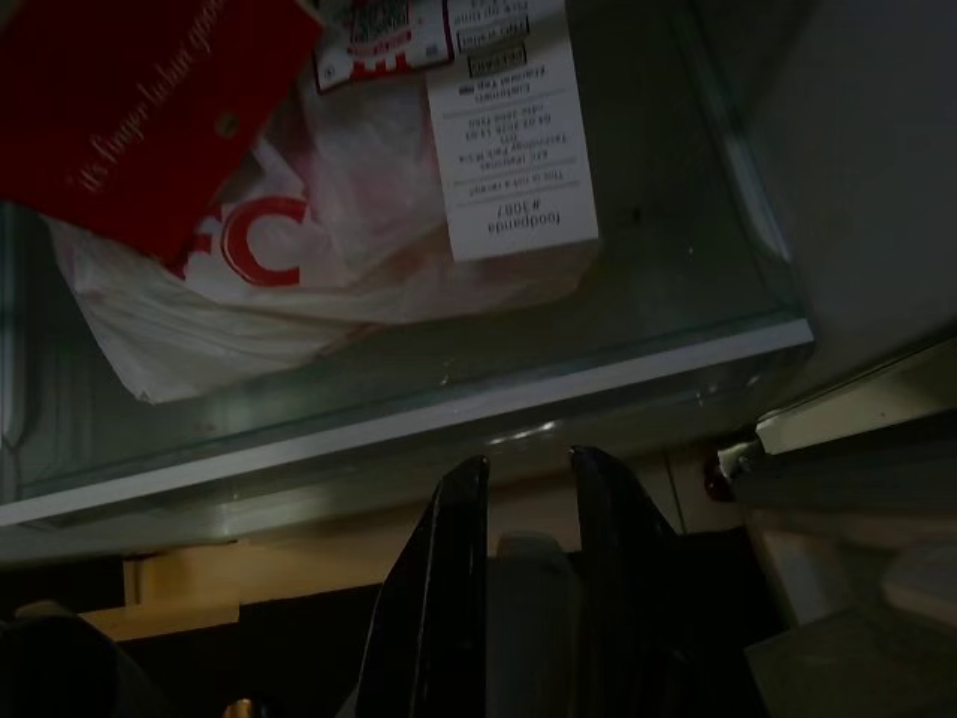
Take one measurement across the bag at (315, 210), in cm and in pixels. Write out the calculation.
Actual size ≈ 7.7 cm
Endpoints: (286, 102), (350, 340)
Size in pixels = √((350 − 286)² + (340 − 102)²) = 246 px
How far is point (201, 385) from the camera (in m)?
0.22
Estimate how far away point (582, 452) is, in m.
0.10
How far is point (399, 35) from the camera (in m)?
0.17
